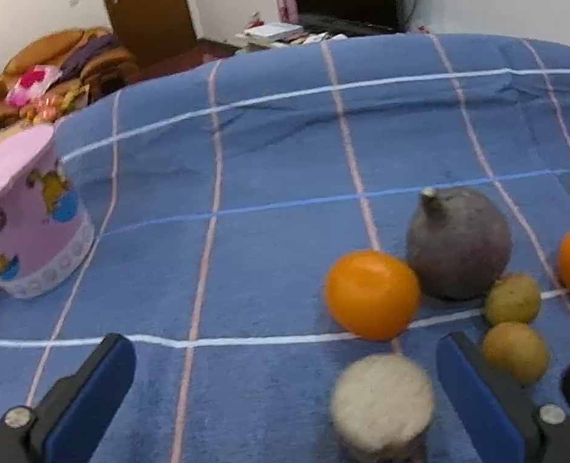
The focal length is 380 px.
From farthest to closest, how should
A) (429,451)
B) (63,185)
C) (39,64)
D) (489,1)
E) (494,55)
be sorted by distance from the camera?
(39,64), (489,1), (494,55), (63,185), (429,451)

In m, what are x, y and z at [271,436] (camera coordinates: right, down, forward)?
(-0.005, 0.078, 0.127)

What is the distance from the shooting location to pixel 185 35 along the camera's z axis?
3.777m

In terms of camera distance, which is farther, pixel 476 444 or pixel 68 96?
pixel 68 96

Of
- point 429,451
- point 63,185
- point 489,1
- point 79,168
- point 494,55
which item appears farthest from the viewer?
point 489,1

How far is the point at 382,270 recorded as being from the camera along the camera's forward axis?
0.470ft

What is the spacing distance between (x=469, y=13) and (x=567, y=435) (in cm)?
151.4

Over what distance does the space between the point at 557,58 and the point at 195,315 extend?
13.47 inches

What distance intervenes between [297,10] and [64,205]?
2.038 meters

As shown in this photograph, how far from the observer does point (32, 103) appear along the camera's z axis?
2368 mm

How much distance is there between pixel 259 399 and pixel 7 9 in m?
4.336

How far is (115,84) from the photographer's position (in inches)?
106.17

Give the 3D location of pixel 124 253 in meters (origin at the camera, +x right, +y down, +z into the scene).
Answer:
(-0.101, 0.014, 0.220)

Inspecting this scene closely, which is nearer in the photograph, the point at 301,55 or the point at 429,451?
the point at 429,451

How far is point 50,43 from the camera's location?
272.2 centimetres

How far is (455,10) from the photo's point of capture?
1.161 meters

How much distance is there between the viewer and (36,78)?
2.498m

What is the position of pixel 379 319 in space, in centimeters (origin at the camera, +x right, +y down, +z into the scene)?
(3.7, 3.4, 13.9)

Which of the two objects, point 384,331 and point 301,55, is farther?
point 301,55

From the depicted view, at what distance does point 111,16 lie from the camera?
3.187 meters

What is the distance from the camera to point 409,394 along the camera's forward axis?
0.346ft

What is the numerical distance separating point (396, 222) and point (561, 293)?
10.0 cm

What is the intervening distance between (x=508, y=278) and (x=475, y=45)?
0.690ft
